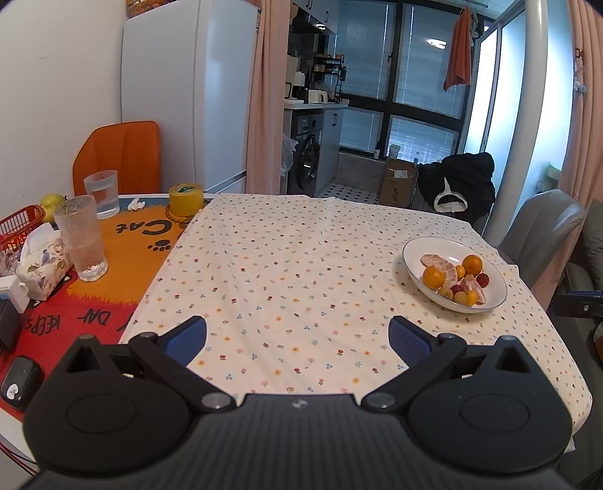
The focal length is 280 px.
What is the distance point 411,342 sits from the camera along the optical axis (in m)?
0.108

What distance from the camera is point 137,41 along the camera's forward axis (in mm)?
815

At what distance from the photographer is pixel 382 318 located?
0.374m

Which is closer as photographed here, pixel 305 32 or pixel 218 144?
pixel 218 144

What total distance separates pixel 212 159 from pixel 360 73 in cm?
230.5

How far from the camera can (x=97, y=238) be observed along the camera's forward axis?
0.364m

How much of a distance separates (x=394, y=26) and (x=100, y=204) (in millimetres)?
3082

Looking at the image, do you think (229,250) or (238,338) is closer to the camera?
(238,338)

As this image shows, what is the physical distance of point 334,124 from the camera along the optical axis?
8.059 ft

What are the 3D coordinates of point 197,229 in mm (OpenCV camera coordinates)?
(-193, -44, 507)

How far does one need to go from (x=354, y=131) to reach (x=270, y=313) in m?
2.915

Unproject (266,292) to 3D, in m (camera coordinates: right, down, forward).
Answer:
(-0.047, 0.057, 0.397)

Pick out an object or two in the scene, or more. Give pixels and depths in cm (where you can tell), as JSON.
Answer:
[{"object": "tissue pack", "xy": [43, 261]}, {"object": "red basket", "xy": [16, 225]}, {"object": "grey chair", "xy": [539, 230], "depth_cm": 95.2}, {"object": "pear", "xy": [52, 200]}, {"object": "yellow tape roll", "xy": [186, 199], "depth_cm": 56.6}]

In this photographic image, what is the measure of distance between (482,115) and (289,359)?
2379 millimetres

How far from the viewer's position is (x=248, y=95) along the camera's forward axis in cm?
114.2

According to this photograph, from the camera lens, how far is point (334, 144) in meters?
2.673

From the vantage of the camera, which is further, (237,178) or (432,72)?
(432,72)

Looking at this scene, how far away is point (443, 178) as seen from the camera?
1.259 meters
